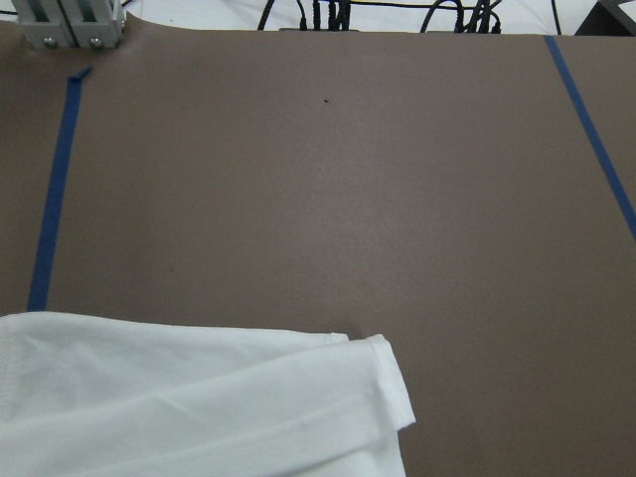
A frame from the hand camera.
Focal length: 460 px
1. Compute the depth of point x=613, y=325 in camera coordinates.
29 cm
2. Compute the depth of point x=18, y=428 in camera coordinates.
23 cm
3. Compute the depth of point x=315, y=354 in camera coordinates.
26 cm
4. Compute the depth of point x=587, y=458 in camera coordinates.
25 cm
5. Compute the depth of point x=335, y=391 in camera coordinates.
26 cm
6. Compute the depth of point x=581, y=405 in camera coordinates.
27 cm
